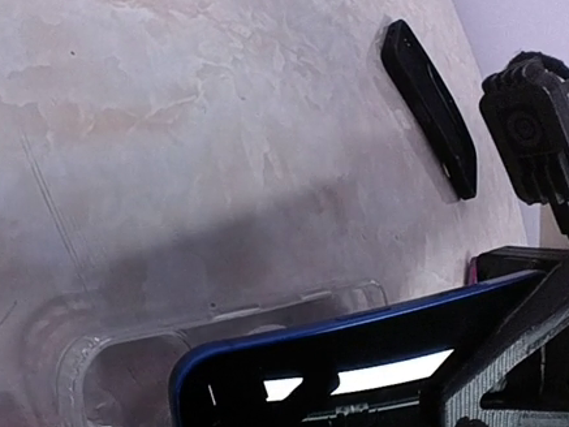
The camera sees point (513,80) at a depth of 148 mm.
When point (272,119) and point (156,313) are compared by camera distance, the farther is point (272,119).
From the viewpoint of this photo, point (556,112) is 138 mm away.
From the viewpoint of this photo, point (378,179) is 257 mm away.
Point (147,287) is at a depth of 128 mm.
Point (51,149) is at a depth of 114 mm.
